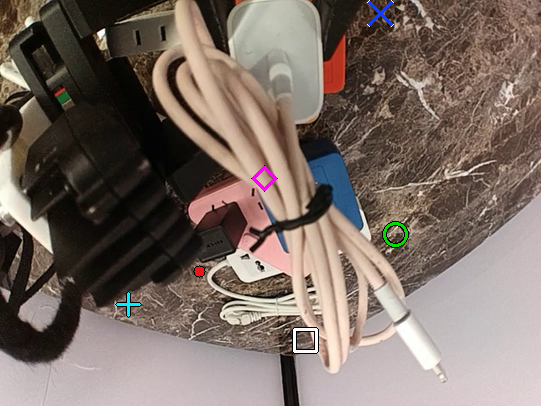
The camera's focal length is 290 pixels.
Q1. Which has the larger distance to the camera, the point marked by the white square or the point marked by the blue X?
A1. The point marked by the white square

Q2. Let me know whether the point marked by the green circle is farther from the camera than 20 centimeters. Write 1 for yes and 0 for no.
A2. 1

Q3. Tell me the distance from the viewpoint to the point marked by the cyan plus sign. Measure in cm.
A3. 45.3 centimeters

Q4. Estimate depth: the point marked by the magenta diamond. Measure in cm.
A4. 6.7 centimeters

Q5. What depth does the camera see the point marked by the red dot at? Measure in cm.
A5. 38.9 centimeters

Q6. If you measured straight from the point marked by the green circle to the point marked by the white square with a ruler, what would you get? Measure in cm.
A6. 38.1 centimeters

